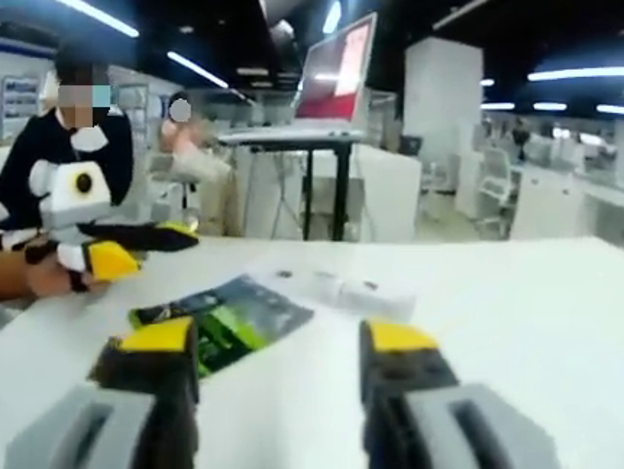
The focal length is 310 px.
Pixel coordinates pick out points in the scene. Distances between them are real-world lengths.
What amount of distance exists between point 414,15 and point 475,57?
1202mm

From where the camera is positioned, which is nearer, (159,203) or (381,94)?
(159,203)

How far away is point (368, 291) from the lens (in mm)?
320

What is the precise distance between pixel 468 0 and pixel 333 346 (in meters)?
4.062

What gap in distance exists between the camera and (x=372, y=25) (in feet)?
1.552

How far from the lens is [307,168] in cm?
159.1

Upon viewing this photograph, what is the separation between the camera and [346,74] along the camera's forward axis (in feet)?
1.832

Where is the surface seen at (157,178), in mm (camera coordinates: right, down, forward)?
(-1266, -434, 2228)

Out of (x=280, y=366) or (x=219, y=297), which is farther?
(x=219, y=297)

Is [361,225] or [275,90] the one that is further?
[275,90]

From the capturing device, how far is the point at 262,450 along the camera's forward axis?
0.521 feet

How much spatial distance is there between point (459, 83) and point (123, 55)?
575.6cm

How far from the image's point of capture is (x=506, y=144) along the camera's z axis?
14.108 feet

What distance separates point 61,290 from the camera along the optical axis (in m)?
0.237

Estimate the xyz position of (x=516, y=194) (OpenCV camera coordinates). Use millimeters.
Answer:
(2097, -317, 2575)

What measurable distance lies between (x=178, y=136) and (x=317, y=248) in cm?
220.7

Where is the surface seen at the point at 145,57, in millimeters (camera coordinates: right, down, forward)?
(-3037, -3214, 4267)

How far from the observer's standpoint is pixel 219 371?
0.223 m

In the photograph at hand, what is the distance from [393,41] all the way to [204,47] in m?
3.340

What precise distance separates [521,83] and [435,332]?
5694mm

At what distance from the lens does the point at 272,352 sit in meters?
0.255

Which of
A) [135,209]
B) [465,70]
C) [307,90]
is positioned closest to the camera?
[307,90]

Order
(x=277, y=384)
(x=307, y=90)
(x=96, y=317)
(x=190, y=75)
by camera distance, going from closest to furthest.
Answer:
(x=277, y=384) → (x=96, y=317) → (x=307, y=90) → (x=190, y=75)
